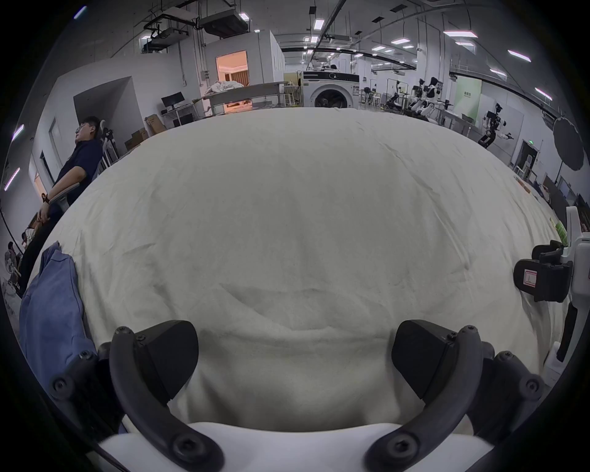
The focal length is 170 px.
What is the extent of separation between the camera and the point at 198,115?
14.325ft

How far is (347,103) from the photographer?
1438 mm

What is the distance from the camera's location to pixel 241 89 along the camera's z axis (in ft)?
4.110

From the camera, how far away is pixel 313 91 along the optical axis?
135.7cm

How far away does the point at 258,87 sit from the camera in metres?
1.268

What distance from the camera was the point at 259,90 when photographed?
130.1cm

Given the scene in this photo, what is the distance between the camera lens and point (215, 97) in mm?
1299

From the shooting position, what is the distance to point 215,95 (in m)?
1.278

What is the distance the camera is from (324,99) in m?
1.452
